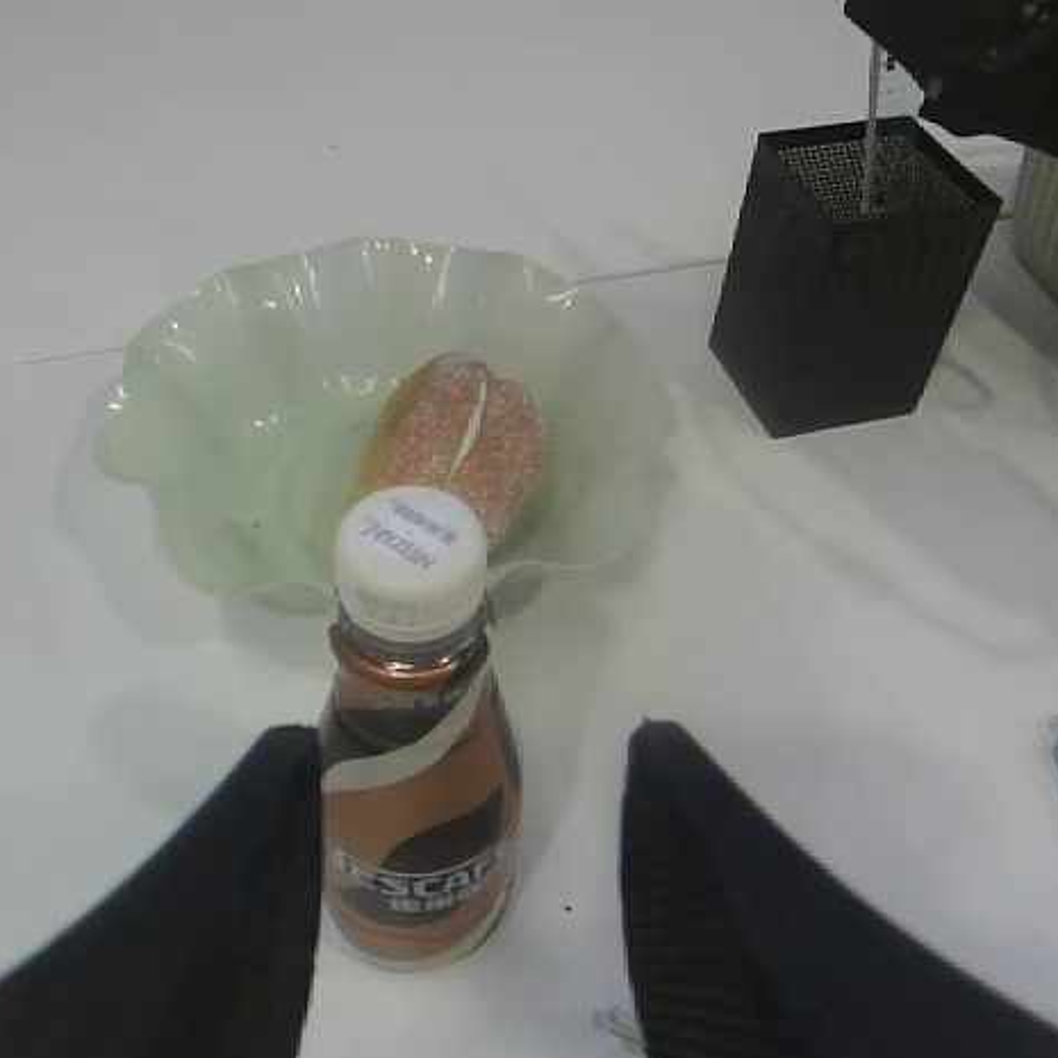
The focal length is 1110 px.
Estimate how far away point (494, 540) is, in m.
0.415
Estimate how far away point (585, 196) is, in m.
0.638
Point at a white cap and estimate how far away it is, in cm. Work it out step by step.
Position in the image: (408, 544)
Edges: (410, 488), (410, 642)
Apparent size = 642 - 488 = 154 px
True size ≈ 3.3 cm
Depth = focal length · true size / apparent size = 1110 · 3.3 / 154 = 23.8 cm
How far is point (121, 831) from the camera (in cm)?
36.5
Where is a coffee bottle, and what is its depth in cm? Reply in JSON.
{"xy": [422, 767], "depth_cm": 26.2}
